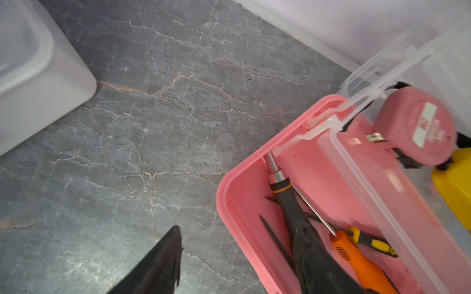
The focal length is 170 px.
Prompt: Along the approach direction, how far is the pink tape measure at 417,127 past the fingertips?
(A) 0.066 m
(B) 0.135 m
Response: A

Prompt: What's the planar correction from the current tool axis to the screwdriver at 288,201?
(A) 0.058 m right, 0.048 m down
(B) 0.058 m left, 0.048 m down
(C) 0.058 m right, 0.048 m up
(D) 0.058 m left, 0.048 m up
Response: A

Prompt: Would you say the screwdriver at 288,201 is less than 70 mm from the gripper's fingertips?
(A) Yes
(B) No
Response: B

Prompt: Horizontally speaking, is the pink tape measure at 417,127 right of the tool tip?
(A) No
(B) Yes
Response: B

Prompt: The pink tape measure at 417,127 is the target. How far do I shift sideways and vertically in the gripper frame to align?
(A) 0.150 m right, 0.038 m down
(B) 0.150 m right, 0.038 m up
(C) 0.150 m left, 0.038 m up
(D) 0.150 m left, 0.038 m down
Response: B

